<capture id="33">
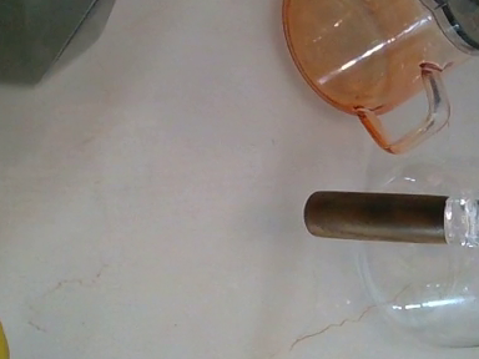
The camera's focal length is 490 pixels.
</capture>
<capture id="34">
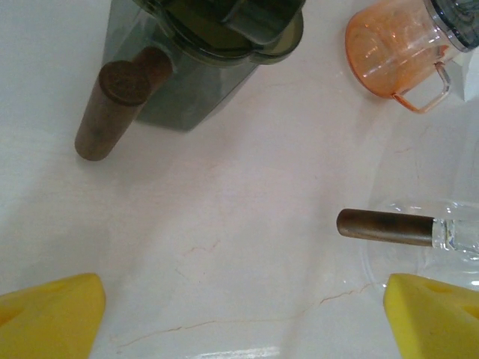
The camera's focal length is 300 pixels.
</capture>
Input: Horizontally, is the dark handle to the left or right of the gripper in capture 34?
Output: Right.
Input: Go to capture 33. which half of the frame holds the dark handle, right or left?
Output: Right.
